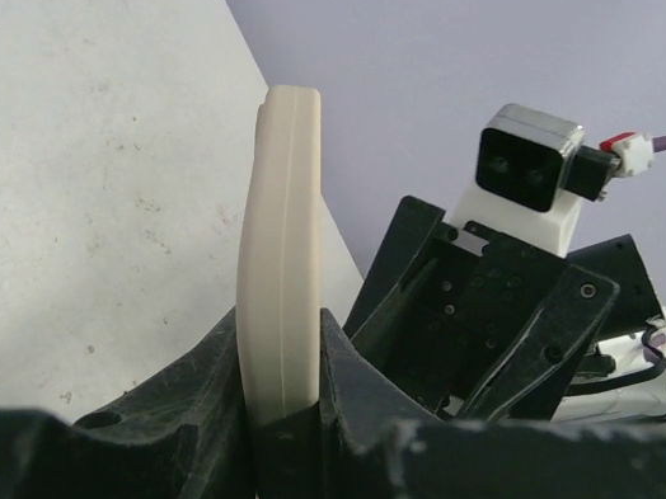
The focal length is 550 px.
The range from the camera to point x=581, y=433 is 3.4 centimeters.
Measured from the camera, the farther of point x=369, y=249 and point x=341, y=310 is point x=369, y=249.
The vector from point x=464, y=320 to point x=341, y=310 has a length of 45.7 centimeters.
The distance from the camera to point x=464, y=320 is 26.7 centimeters.
